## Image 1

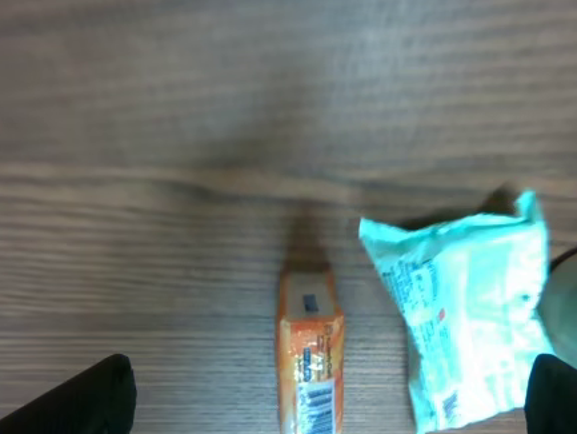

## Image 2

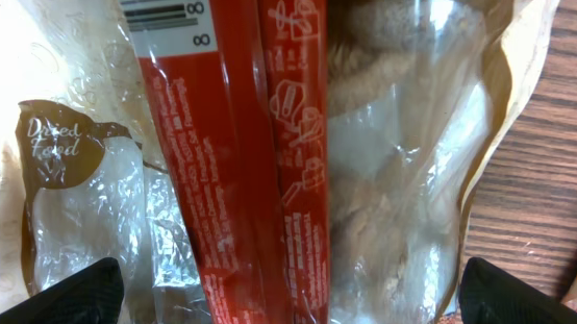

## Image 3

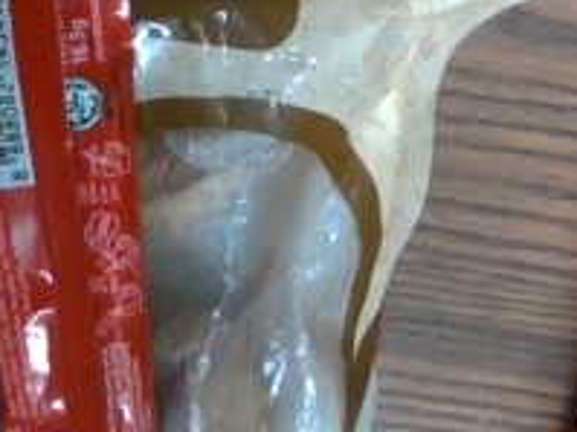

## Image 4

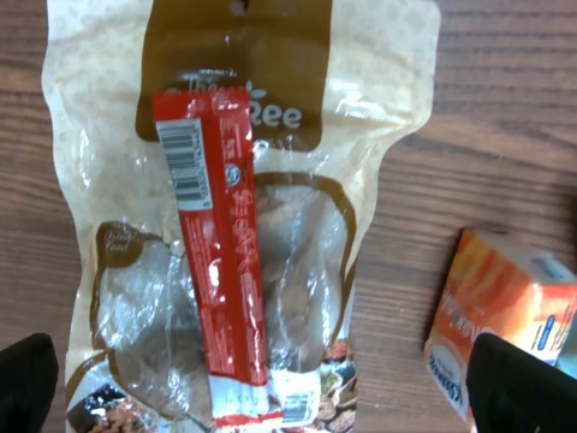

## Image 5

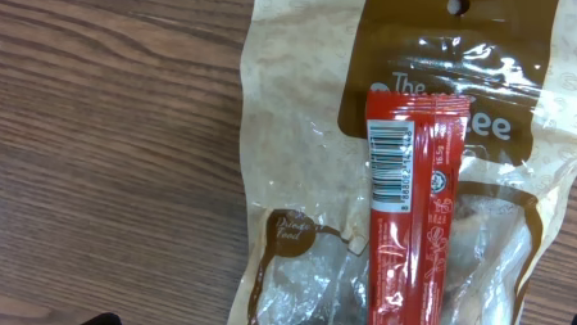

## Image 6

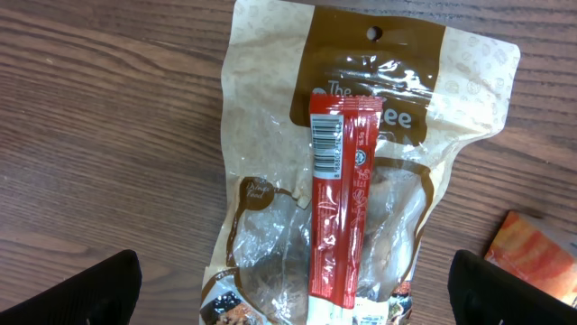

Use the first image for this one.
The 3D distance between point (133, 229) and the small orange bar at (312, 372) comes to 0.11 m.
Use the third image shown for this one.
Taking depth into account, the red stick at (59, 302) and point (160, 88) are 0.04 m apart.
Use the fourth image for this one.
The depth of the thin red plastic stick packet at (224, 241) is 0.15 m.
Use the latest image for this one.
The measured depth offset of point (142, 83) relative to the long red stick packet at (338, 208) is 0.03 m.
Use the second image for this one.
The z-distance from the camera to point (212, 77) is 0.05 m.
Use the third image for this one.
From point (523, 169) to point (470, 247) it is 0.02 m.
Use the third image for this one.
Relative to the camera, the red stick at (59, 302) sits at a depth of 0.15 m.
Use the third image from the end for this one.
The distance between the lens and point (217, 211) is 0.14 m.
